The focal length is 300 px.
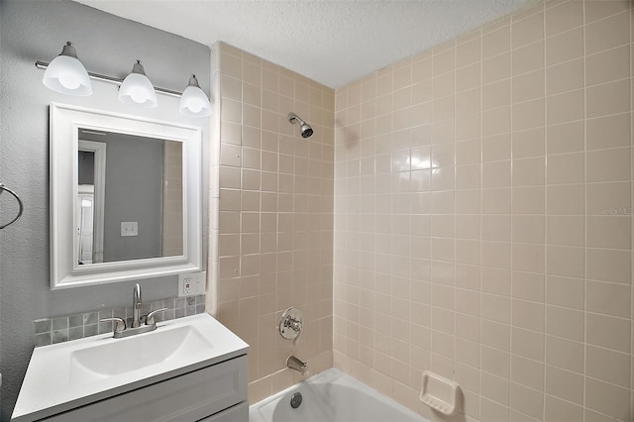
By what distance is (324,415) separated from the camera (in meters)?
1.82

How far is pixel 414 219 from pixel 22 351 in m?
1.80

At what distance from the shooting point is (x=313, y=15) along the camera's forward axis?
133cm

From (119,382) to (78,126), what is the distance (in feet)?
3.29

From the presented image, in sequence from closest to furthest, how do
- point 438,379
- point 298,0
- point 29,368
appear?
point 29,368
point 298,0
point 438,379

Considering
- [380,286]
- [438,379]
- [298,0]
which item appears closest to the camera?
[298,0]

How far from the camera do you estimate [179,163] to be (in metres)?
1.49

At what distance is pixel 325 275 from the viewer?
2047 mm

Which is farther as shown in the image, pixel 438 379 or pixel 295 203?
pixel 295 203

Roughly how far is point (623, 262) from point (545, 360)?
48 cm

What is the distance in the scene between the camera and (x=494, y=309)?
53.0 inches

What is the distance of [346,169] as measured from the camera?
2.02m

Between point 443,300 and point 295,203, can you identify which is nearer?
point 443,300

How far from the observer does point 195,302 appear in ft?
5.01

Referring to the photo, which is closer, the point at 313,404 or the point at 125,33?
the point at 125,33

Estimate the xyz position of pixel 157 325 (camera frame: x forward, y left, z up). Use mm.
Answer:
(1361, 735, -526)

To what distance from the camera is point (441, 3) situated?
126 cm

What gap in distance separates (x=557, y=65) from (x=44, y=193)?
2097 millimetres

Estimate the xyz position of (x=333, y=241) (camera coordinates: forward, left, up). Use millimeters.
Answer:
(2098, -116, -214)

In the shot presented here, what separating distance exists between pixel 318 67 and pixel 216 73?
23.9 inches

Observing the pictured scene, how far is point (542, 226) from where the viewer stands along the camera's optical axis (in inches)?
48.0

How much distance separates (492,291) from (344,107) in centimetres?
143

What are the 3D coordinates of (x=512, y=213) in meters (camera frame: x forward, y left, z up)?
(1.30, -0.86, -0.01)
